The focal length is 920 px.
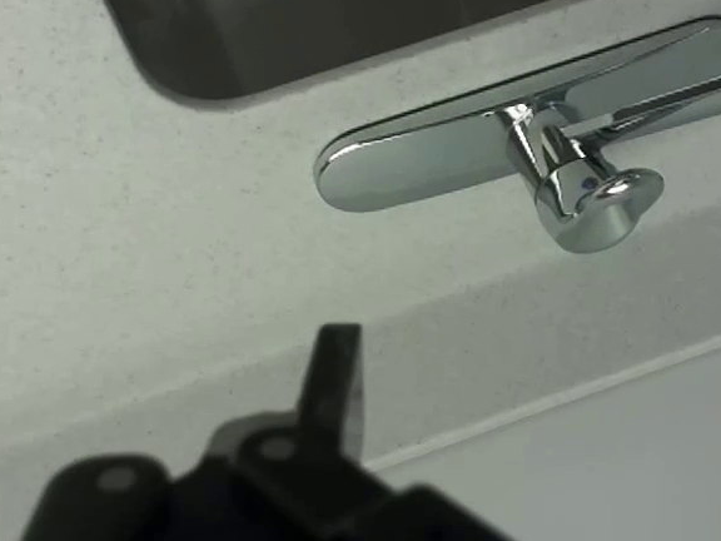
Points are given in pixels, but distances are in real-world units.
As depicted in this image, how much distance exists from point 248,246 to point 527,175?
16.7 cm

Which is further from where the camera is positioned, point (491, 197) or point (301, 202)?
point (491, 197)

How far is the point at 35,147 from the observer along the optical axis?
17.68 inches

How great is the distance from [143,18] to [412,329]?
257 mm

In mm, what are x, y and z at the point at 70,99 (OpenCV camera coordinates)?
(-133, -79, 433)

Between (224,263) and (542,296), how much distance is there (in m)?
0.209

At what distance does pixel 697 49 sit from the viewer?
49.9cm

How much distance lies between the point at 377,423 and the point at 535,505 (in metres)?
0.108

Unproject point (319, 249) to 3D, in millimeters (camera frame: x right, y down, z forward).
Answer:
(-24, -13, 554)

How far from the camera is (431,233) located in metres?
0.570

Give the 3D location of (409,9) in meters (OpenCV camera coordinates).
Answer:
(0.028, -0.145, 0.505)

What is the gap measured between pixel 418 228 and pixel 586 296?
125 mm

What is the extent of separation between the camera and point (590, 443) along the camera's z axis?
54.0cm

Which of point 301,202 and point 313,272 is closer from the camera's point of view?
point 301,202

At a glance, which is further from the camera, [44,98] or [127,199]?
[127,199]

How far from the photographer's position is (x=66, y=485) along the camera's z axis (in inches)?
4.37

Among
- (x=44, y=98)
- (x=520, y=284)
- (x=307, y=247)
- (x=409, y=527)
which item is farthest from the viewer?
(x=520, y=284)

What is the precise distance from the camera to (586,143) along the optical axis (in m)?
0.467

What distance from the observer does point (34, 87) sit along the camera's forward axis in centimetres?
42.4

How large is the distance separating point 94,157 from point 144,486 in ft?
1.234

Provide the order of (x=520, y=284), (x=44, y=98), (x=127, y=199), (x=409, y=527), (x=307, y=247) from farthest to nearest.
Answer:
1. (x=520, y=284)
2. (x=307, y=247)
3. (x=127, y=199)
4. (x=44, y=98)
5. (x=409, y=527)

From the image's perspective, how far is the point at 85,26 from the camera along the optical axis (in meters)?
0.407

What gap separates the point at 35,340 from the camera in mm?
553
